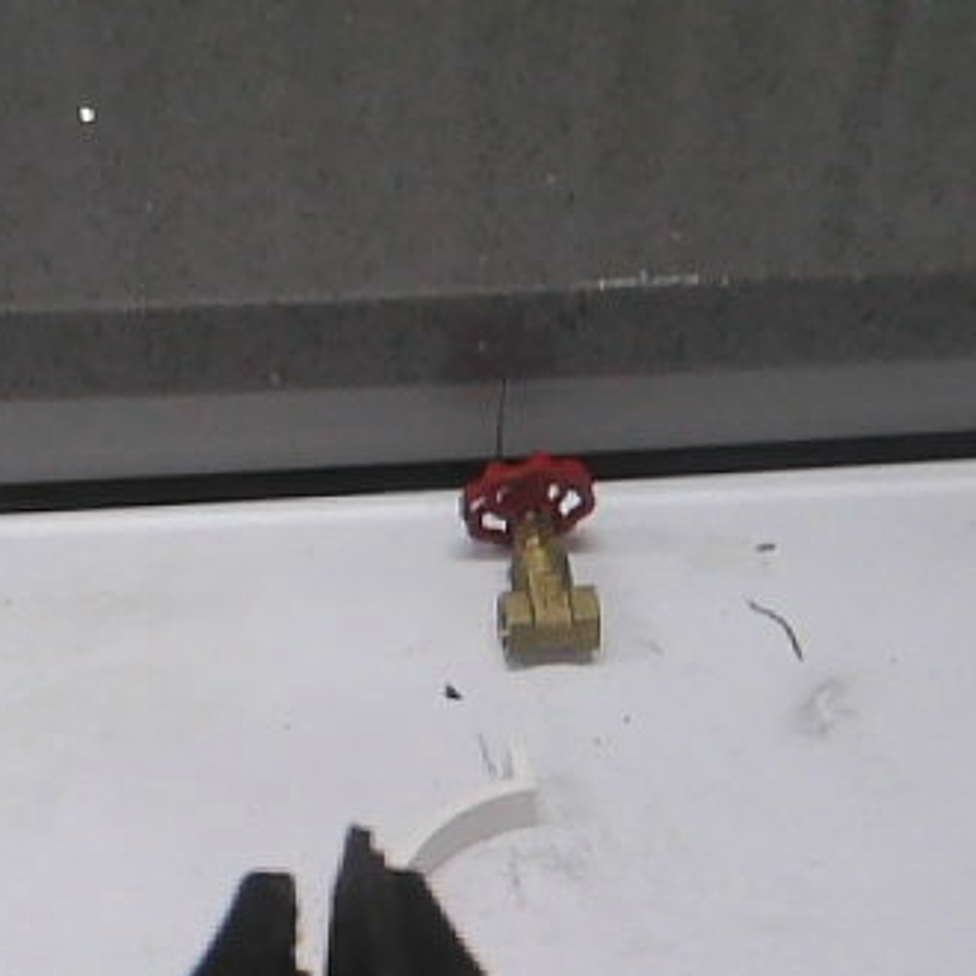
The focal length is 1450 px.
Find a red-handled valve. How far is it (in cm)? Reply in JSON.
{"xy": [551, 486], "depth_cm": 53.4}
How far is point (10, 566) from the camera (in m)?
0.562
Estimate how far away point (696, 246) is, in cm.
53.9
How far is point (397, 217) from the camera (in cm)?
54.4
